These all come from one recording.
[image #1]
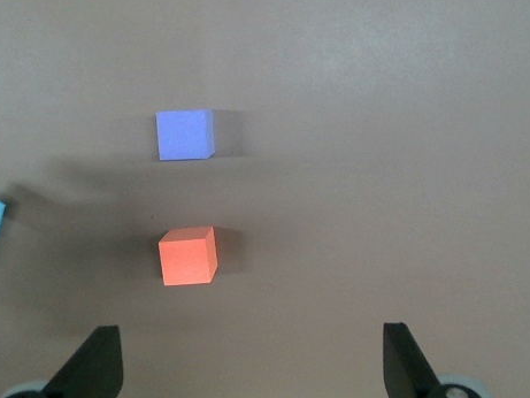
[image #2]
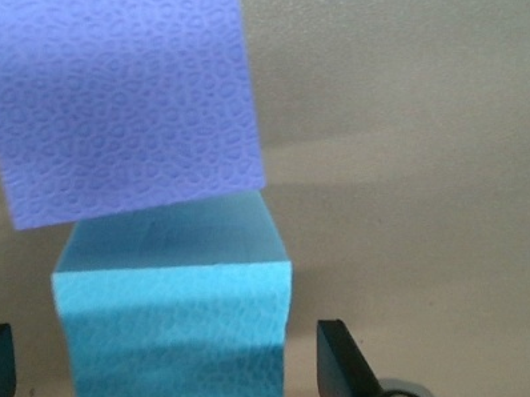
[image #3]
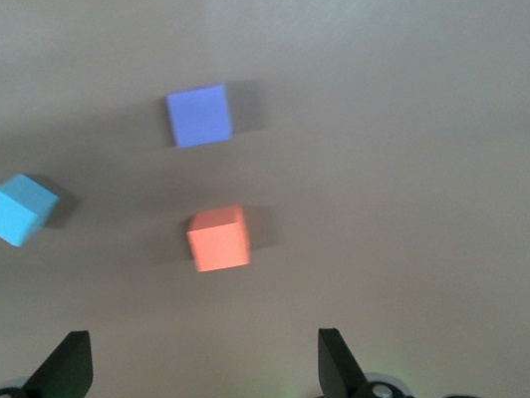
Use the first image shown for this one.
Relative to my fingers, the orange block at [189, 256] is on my left.
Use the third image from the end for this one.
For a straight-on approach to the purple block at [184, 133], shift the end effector 10.5cm to the left and 5.9cm up.
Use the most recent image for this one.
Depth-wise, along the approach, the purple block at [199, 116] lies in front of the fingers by 27.9cm.
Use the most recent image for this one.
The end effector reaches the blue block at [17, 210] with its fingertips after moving 25.2cm to the left, 0.4cm up and 31.8cm forward.
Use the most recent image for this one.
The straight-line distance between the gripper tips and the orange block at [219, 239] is 32.4cm.
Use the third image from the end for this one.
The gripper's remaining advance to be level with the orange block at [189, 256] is 40.7cm.
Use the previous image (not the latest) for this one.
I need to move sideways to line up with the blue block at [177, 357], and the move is 0.5cm to the right.
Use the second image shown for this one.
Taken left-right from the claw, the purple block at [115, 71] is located 0.7cm to the left.
